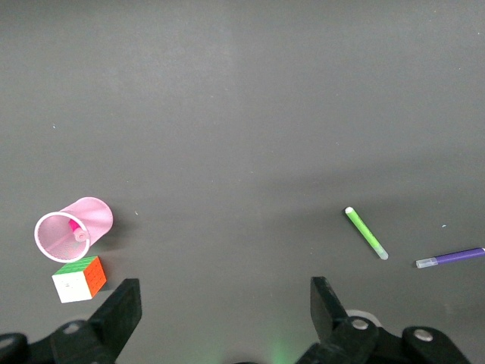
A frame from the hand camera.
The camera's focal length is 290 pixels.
Prompt: What is the lateral distance, with direction, from the gripper tips to the green pen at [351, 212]?
Response: Right: 20.9 cm.

